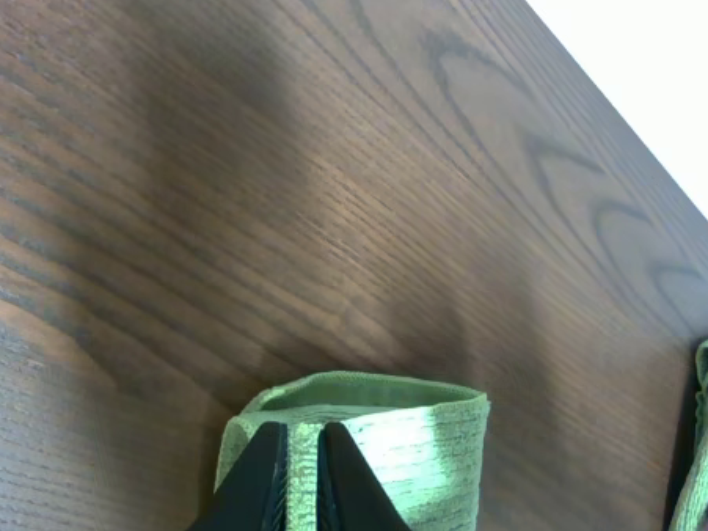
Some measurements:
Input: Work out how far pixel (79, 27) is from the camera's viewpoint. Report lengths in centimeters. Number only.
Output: 19.3
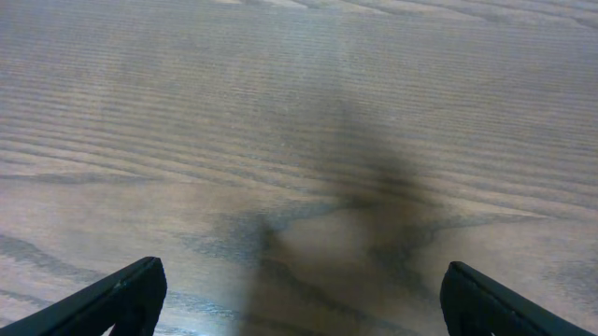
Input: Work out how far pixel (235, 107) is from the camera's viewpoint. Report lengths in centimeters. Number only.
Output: 23.1
